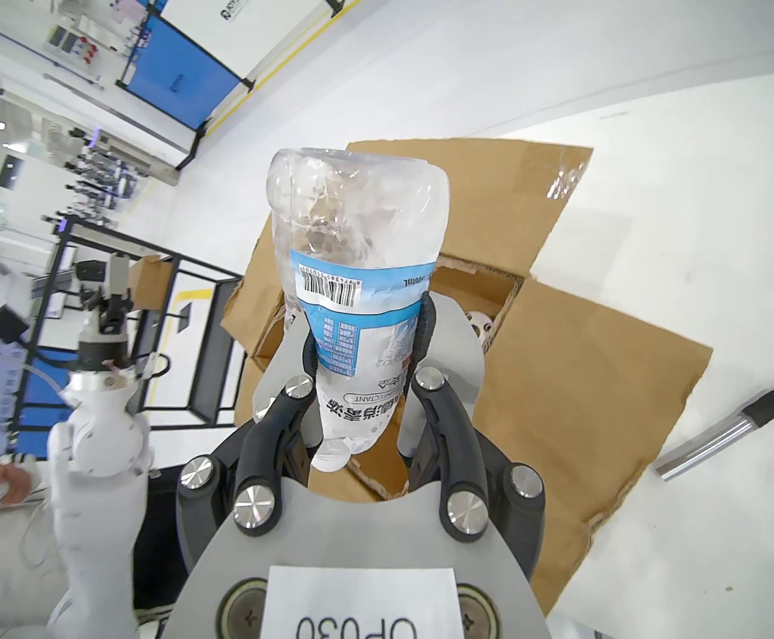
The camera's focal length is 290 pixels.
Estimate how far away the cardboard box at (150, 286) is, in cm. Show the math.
Actual size ≈ 22.8 cm
Edges: (150, 255), (150, 310)
Size in pixels = 310 - 255 = 55 px
Depth = focal length * actual size / size in pixels = 290 * 22.8 / 55 = 120.2 cm
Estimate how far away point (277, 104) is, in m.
2.504
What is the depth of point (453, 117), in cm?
127.5
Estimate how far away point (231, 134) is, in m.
3.076
